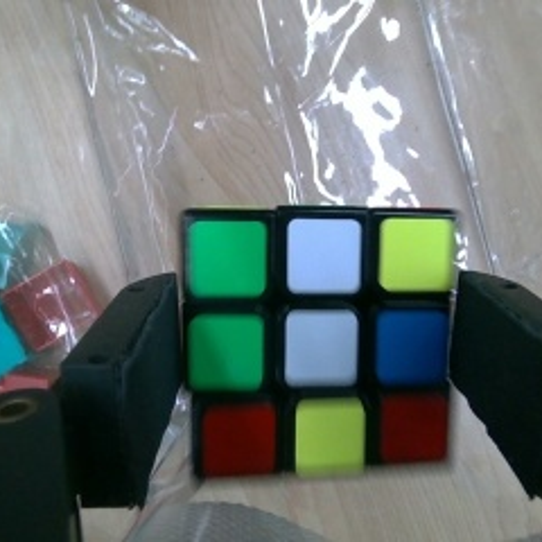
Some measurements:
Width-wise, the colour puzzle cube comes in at 54 millimetres.
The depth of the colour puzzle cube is 100 millimetres.
